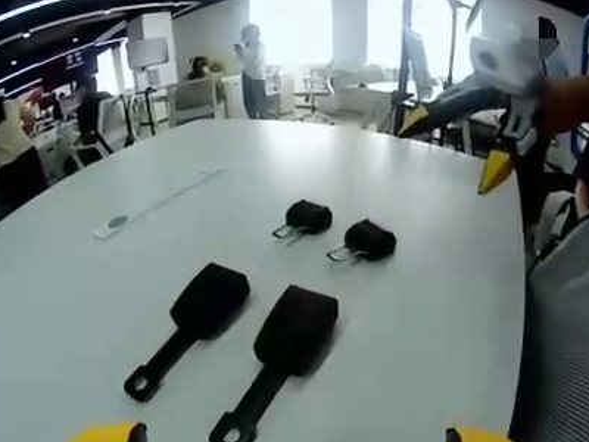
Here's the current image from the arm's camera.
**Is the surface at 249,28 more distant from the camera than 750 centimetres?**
No.

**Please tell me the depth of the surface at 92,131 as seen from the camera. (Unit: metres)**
1.950 metres.

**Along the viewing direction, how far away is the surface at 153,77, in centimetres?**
336.9 centimetres.

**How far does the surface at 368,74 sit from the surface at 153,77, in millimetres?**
2728 millimetres.

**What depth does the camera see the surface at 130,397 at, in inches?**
7.9 inches.

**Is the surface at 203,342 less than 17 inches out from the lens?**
Yes.

